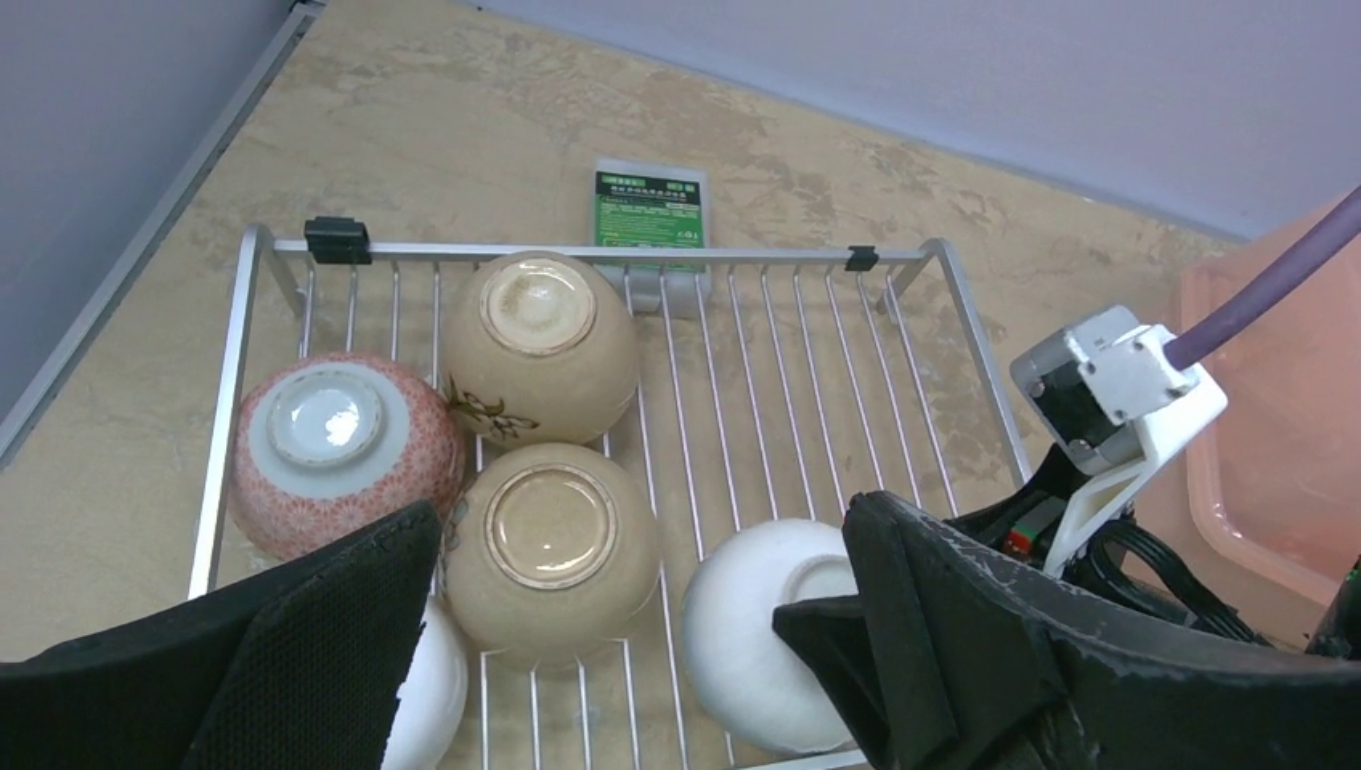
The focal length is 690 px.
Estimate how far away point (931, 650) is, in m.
0.103
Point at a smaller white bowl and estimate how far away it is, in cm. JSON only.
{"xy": [432, 693], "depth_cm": 28.8}
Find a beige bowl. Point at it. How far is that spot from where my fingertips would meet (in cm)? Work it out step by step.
Where the fingertips would meet: pixel (655, 509), depth ≈ 14.8 cm
Beige bowl: pixel (541, 345), depth ≈ 34.2 cm
Forward = object depth - fingertip depth = 34.2 - 14.8 = 19.4 cm
Right of the fingertips ≈ -6.6 cm
Down from the fingertips ≈ -4.8 cm
Distance = √(forward² + right² + down²) = √(19.4² + (-6.6)² + (-4.8)²) = 21.0 cm
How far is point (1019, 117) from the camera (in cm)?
62.8
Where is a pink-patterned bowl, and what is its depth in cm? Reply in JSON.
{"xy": [347, 453], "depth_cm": 30.8}
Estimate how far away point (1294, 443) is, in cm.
35.4
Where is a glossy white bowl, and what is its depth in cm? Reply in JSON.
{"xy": [777, 565], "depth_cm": 32.4}
